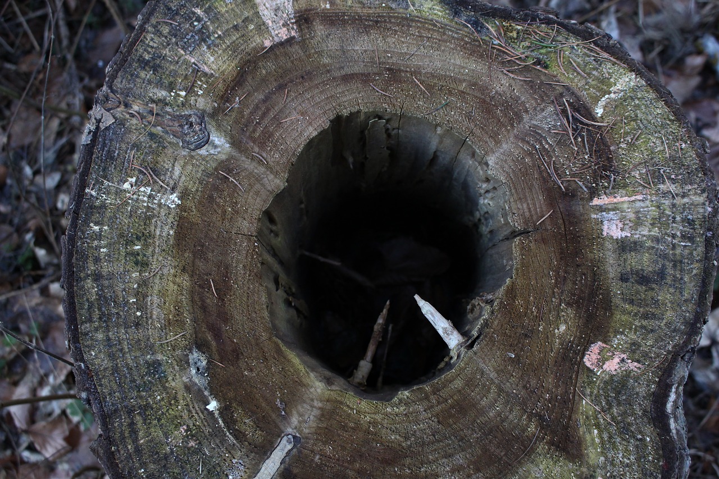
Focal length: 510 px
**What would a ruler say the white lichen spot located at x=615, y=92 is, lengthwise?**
3.9 cm

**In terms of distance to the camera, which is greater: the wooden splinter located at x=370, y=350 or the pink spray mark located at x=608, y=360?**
The wooden splinter

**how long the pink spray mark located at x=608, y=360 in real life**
4.0 cm

